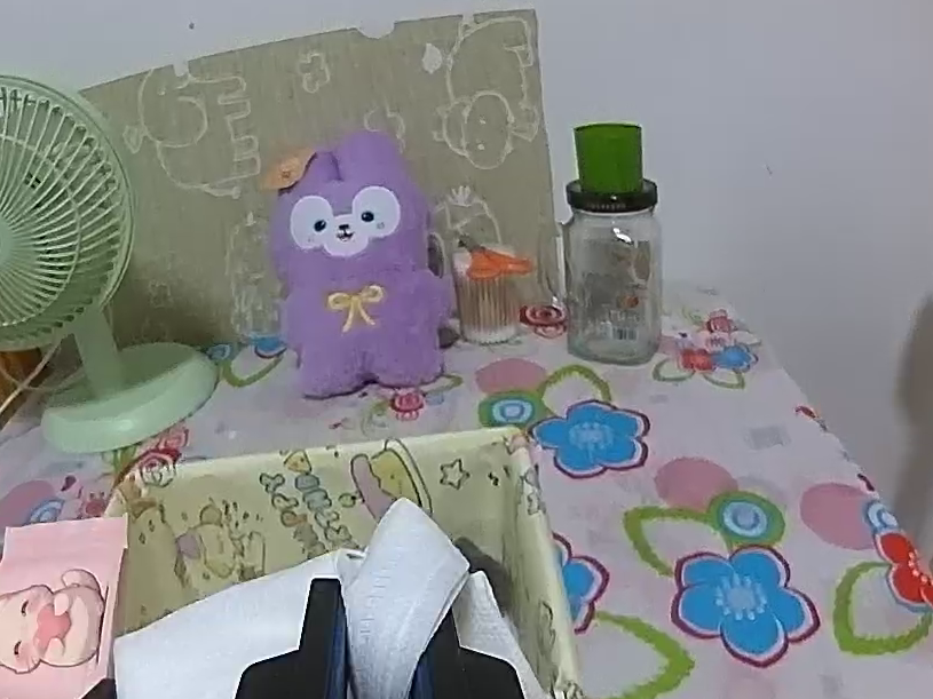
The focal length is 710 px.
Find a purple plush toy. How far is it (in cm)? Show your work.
Location: (369, 307)
Edges: (278, 275), (427, 252)
Apparent span = sqrt((427 - 278)**2 + (275 - 252)**2) = 151 px
Physical span ~ 12.3 cm
Depth = focal length * physical span / apparent span = 710 * 12.3 / 151 = 57.8 cm
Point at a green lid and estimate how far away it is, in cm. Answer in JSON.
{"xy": [605, 147], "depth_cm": 46.5}
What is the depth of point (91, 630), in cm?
14.8
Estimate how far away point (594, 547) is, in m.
0.380
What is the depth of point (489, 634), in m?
0.127
